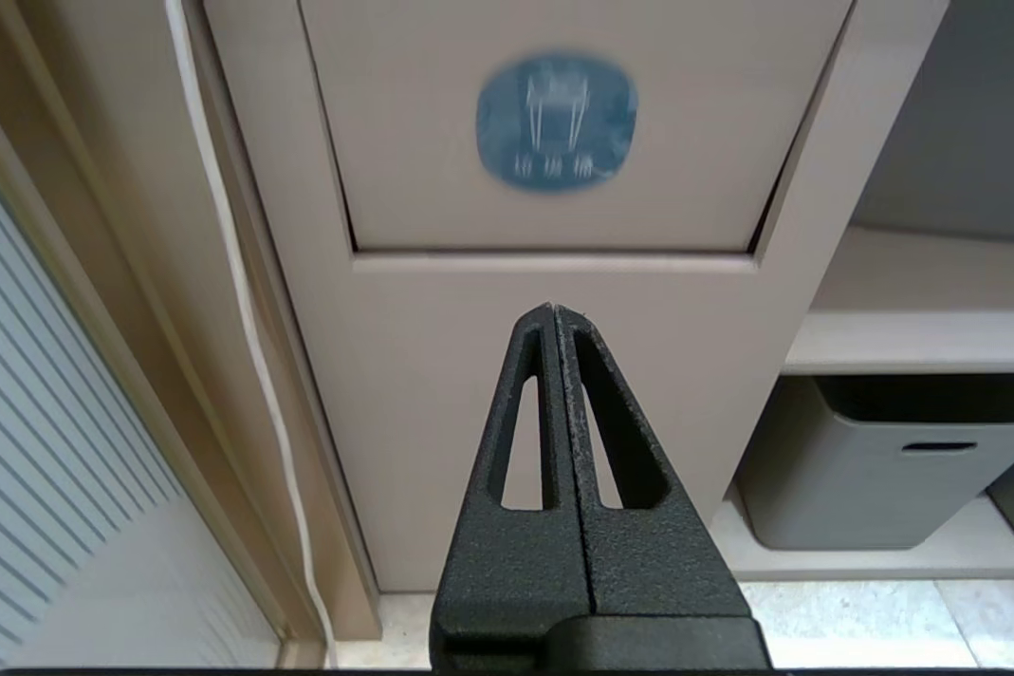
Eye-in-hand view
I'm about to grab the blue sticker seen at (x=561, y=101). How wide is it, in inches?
3.9 inches.
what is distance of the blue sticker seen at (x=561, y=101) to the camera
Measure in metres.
0.371 metres.
